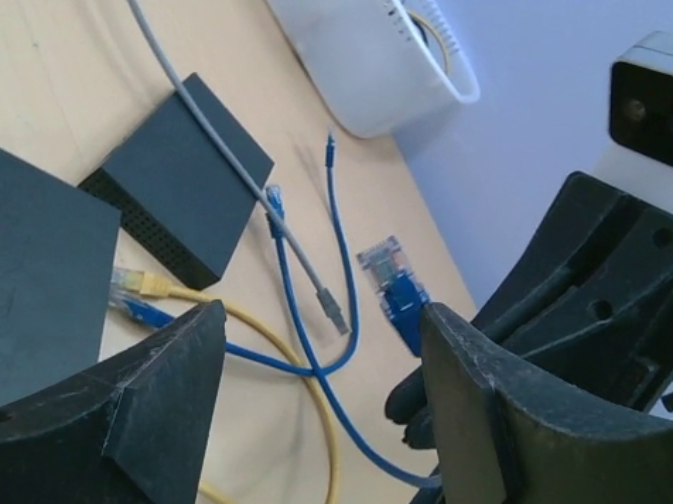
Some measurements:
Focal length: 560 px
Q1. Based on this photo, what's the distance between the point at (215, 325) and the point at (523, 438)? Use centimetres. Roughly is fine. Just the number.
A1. 9

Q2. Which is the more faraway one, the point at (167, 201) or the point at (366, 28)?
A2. point at (366, 28)

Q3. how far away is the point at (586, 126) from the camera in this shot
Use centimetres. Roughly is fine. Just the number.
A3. 77

